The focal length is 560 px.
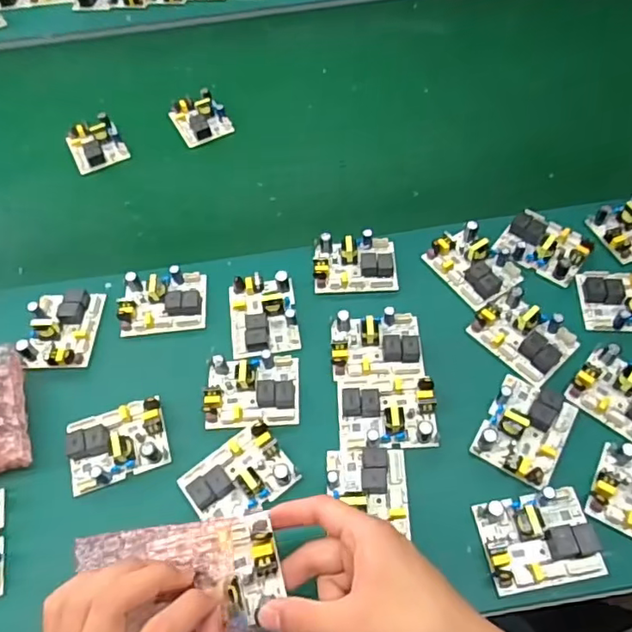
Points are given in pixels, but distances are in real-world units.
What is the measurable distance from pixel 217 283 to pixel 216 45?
1.581 feet

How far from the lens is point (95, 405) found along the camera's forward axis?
19.96 inches

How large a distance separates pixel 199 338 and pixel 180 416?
7.8 cm

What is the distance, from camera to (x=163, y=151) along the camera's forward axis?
710 millimetres

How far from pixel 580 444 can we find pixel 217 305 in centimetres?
34.6

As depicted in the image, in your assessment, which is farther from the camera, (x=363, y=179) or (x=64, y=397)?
(x=363, y=179)

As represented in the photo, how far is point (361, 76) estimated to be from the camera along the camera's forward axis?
778 mm

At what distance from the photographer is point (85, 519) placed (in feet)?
1.504

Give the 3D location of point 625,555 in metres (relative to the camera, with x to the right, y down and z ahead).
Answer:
(0.225, 0.174, 0.406)

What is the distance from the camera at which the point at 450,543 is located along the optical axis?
42.6 cm

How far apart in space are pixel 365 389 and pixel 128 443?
202mm

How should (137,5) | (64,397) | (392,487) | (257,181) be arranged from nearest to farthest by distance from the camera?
(392,487), (64,397), (257,181), (137,5)

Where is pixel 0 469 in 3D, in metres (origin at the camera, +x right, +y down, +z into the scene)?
(-0.261, 0.126, 0.468)

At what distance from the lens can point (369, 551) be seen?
0.324 metres

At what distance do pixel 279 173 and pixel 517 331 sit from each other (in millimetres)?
340

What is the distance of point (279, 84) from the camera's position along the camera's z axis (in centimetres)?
78.3

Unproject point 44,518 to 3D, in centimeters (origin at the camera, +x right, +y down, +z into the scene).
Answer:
(-22.0, 16.4, 46.0)

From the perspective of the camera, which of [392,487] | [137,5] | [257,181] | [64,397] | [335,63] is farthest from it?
[137,5]

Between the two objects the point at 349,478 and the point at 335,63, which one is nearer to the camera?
the point at 349,478

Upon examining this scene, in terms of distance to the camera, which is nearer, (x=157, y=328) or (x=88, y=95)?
(x=157, y=328)

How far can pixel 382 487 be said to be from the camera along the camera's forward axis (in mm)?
443

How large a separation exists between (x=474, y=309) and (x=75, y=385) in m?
0.376

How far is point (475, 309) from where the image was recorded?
522mm
